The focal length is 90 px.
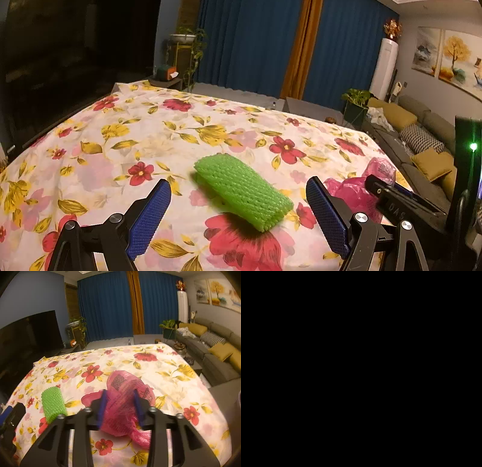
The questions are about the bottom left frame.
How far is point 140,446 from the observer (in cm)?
10.1

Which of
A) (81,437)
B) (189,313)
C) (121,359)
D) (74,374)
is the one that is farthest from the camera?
(189,313)

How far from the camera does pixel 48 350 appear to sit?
1.18 m

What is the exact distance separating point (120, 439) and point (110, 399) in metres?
0.08

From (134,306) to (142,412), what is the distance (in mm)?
3082

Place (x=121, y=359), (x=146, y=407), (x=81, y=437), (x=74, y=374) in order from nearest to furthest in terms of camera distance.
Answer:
(x=81, y=437) < (x=146, y=407) < (x=74, y=374) < (x=121, y=359)

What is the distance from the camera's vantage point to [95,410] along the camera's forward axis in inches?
2.92

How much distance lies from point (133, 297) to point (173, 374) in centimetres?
301.4

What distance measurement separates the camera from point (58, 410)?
14.3 centimetres

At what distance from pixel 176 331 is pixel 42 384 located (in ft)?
8.31

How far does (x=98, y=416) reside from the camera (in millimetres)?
68

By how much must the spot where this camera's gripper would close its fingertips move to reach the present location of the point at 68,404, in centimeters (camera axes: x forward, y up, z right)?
(5.1, -4.5, -11.9)

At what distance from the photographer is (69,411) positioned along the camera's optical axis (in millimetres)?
167

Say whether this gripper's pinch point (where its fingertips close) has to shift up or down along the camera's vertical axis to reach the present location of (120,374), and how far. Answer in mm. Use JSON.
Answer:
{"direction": "up", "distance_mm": 31}

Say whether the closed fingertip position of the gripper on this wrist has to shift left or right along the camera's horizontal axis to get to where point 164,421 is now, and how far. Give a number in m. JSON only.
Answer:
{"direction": "right", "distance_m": 0.033}

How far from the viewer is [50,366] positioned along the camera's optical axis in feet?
1.18

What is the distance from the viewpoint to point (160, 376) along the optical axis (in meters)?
0.23

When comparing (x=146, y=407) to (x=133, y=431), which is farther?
(x=133, y=431)

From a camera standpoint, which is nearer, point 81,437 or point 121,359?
point 81,437

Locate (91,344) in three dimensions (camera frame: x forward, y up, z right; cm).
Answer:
(290.3, 84.0, -92.8)

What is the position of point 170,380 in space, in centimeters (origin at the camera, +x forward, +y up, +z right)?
(20.7, -2.8, 12.5)

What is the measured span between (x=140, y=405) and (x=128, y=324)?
3.05 metres

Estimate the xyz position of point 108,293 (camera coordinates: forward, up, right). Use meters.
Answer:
(2.160, 2.357, -0.344)

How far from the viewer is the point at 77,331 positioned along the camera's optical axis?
1.84 meters

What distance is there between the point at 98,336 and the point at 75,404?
3115mm

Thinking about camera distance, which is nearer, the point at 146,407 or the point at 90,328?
the point at 146,407

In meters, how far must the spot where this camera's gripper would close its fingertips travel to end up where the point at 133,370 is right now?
0.14
